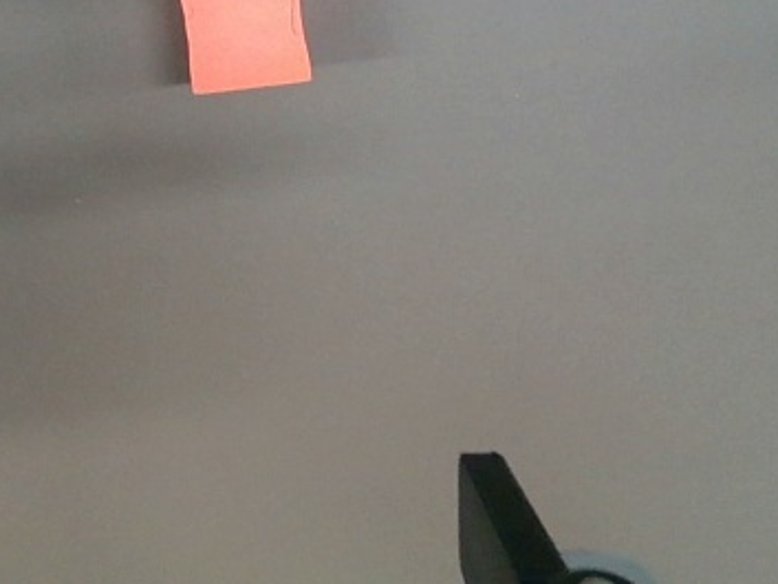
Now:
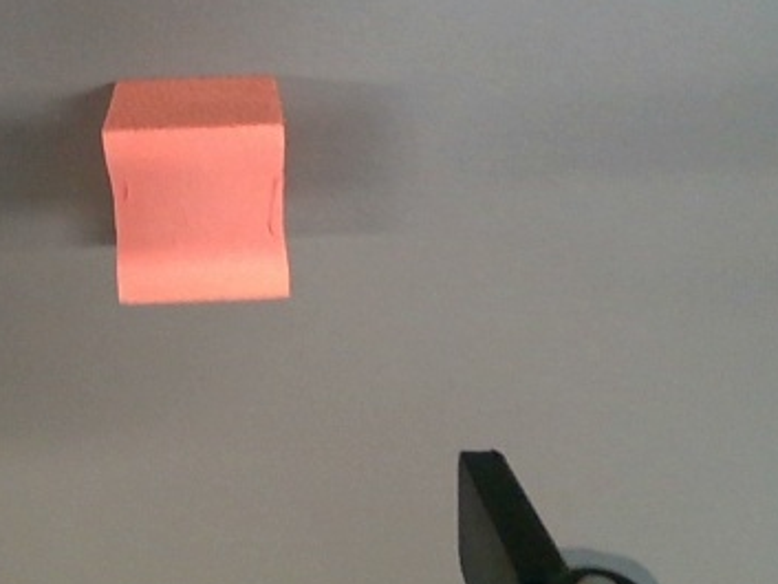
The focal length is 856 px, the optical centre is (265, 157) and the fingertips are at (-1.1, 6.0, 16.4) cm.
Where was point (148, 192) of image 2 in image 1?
[207, 8]
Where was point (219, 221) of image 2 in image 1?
[256, 28]
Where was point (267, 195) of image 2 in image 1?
[289, 4]
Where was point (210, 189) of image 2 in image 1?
[248, 3]
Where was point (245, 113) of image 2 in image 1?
out of view
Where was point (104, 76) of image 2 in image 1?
out of view
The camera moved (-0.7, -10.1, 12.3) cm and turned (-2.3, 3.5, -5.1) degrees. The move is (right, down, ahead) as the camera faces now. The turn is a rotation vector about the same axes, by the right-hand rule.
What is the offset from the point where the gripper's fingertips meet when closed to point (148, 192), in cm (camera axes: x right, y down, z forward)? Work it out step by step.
Same point in image 1: (207, 8)
Lens distortion: small
Without the rotation = (207, 8) rotated by (2.3, -3.5, 5.1) degrees = (169, -36)
Shift in y = -36 − 192 = -228 px
Pixels from centre = -36 − 157 = -193 px
Depth = (focal length × move down − pixels from centre × move ahead) ÷ shift = (856 × (-10.1) − (-193) × 12.3) ÷ (-228) = (-8645.6 − (-2373.9)) ÷ (-228) = -6271.7 ÷ (-228) = 27.5 cm
Right of the camera = (x − centre x) × depth ÷ focal length = (148 − 265) × 27.5 ÷ 856 = -3.8 cm
Down from the camera = (y − centre y) × depth ÷ focal length = (192 − 157) × 27.5 ÷ 856 = 1.1 cm
From the fingertips = (right, down, depth) − fingertips = (-3.8, 1.1, 27.5) − (-1.1, 6.0, 16.4) = (-2.7, -4.9, 11.1) cm
Between the fingers? no
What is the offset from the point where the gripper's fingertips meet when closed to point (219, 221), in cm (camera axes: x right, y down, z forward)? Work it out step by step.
Same point in image 1: (256, 28)
Lens distortion: small
Without the rotation = (256, 28) rotated by (2.3, -3.5, 5.1) degrees = (217, -10)
Shift in y = -10 − 221 = -231 px
Pixels from centre = -10 − 157 = -167 px
Depth = (focal length × move down − pixels from centre × move ahead) ÷ shift = (856 × (-10.1) − (-167) × 12.3) ÷ (-231) = (-8645.6 − (-2054.1)) ÷ (-231) = -6591.5 ÷ (-231) = 28.5 cm
Right of the camera = (x − centre x) × depth ÷ focal length = (219 − 265) × 28.5 ÷ 856 = -1.5 cm
Down from the camera = (y − centre y) × depth ÷ focal length = (221 − 157) × 28.5 ÷ 856 = 2.1 cm
From the fingertips = (right, down, depth) − fingertips = (-1.5, 2.1, 28.5) − (-1.1, 6.0, 16.4) = (-0.4, -3.9, 12.1) cm
Between the fingers? no
